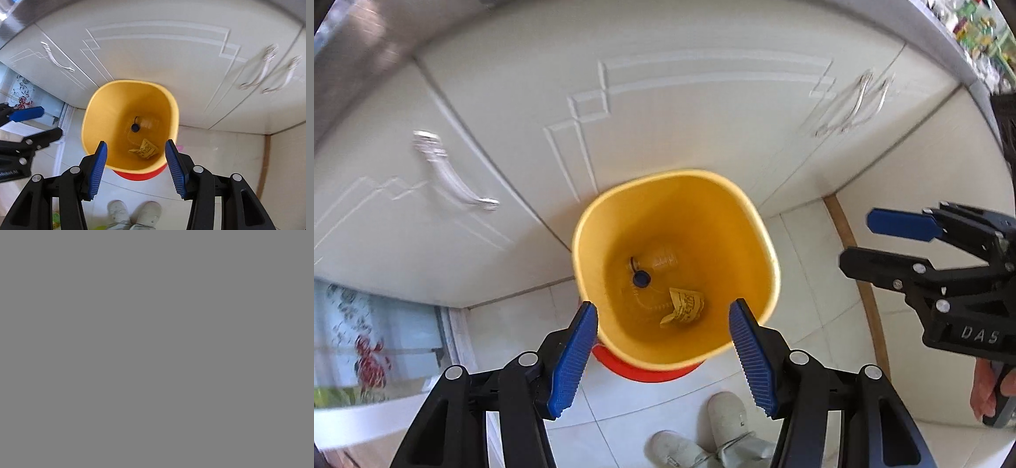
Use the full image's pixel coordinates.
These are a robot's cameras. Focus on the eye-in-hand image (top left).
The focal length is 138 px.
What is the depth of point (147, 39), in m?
0.19
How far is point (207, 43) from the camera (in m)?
0.16
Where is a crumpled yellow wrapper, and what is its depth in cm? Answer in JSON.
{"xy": [145, 149], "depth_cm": 44.7}
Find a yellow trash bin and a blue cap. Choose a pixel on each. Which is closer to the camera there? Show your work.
Yellow trash bin: pixel (91, 122), depth ~ 35.1 cm
Blue cap: pixel (135, 127), depth ~ 50.3 cm
Depths: 35.1 < 50.3
Closer to the camera: yellow trash bin
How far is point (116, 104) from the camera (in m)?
0.44
